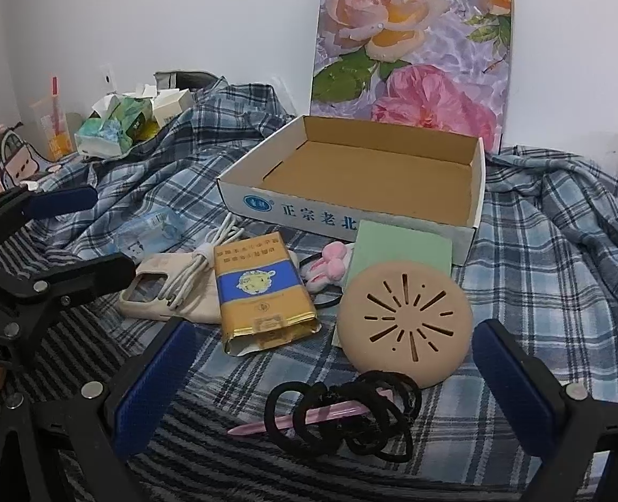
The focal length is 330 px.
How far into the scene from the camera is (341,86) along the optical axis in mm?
449

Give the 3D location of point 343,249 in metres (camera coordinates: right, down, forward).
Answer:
(0.025, -0.001, 0.230)

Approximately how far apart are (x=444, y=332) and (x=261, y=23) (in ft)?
2.065

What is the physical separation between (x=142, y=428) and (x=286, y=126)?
1.256 feet

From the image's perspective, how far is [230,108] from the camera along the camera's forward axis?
0.490m

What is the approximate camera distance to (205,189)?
14.95 inches

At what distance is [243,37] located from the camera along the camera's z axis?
0.562 meters

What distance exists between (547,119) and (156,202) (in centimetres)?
58.2

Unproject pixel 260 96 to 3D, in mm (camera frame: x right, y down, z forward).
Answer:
(-89, -266, 521)

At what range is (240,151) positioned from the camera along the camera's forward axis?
1.396 ft

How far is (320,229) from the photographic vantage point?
11.13 inches

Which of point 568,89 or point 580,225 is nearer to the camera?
point 580,225

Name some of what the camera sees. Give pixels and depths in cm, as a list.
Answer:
- striped blanket (280, 499): 11.9 cm

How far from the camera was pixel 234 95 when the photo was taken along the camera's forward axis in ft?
1.632

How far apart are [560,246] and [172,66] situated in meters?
0.881

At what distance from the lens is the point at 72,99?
1.070 metres

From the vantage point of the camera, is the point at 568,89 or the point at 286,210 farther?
the point at 568,89

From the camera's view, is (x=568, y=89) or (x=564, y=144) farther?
(x=564, y=144)
